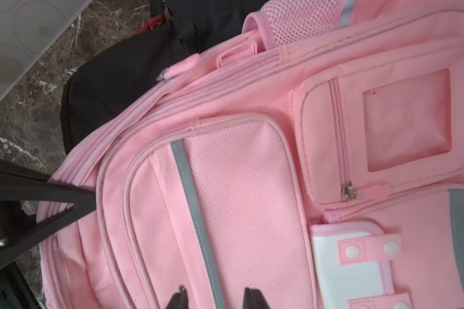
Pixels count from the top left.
required lateral move for the pink backpack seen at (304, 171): right
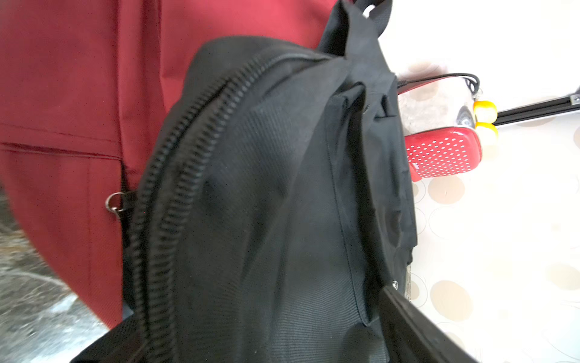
required lateral move for the zipper teeth seen at (162, 344): left
